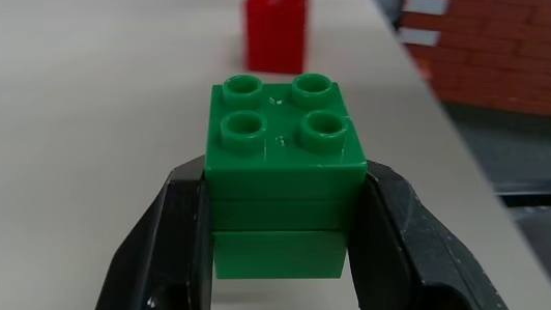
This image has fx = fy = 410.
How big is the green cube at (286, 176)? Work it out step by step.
Real size: about 4.7 cm
Edge pixels: (286, 83), (286, 278)
Apparent size = 278 - 83 = 195 px
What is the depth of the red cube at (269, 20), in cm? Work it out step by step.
Real size: about 2.9 cm
Edge pixels: (246, 19), (306, 23)
Apparent size = sqrt((306 - 246)^2 + (23 - 19)^2) = 60 px
Depth = focal length * real size / apparent size = 410 * 2.9 / 60 = 19.8 cm
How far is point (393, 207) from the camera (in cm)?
7.2
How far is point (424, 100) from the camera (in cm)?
19.1
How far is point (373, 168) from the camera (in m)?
0.084
